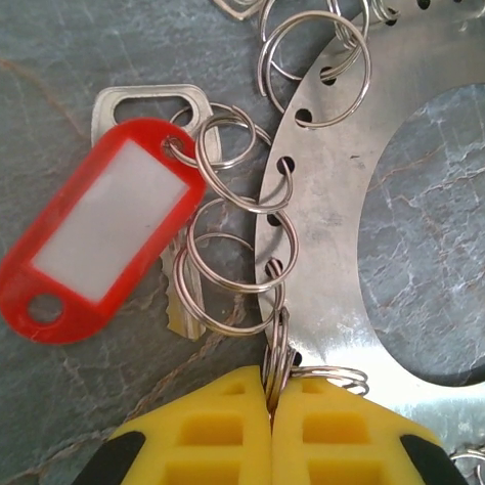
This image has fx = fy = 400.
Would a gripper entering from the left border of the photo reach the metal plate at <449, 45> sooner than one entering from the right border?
No
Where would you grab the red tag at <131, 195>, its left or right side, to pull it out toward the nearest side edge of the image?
Left
